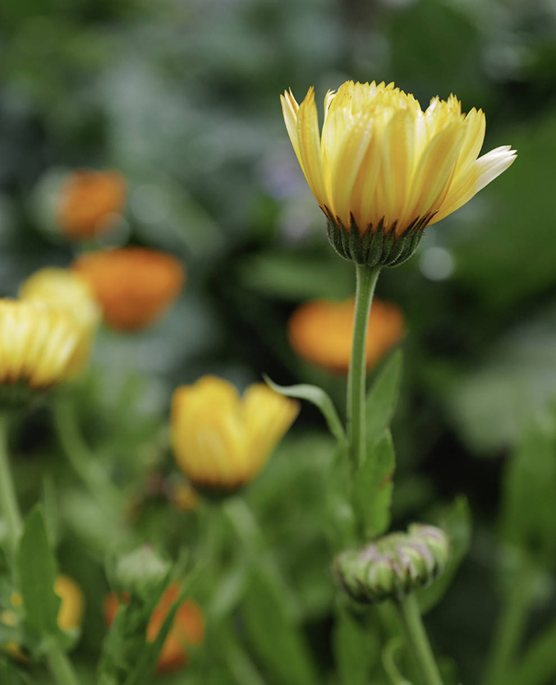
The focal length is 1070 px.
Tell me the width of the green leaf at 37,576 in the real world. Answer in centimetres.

around 0.8 cm

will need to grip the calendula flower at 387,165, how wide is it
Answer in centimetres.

around 3.8 cm

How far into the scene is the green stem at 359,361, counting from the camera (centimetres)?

around 20.4 cm

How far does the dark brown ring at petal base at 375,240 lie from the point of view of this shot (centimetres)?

around 19.7 cm

